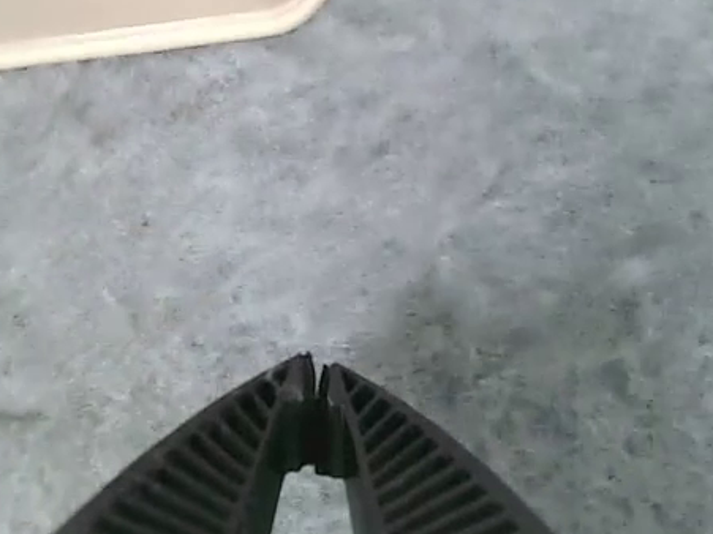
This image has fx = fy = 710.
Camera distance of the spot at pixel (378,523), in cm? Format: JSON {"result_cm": 9.2}
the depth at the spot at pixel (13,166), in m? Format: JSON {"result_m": 0.193}
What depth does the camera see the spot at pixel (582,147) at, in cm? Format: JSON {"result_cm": 17.6}
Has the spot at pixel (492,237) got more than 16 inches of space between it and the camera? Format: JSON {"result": false}
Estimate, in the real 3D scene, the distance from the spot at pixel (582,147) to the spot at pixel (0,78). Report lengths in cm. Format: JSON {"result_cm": 16.0}
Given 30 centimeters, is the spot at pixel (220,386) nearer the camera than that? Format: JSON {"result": true}
